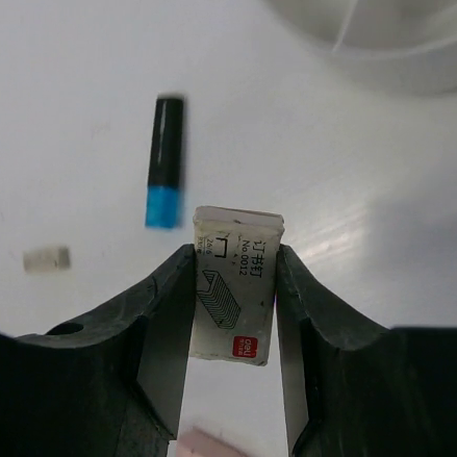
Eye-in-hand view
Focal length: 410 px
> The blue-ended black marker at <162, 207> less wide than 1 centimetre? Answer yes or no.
no
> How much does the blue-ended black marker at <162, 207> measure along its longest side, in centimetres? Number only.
10.1
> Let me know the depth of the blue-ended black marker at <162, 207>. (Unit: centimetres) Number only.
31.6
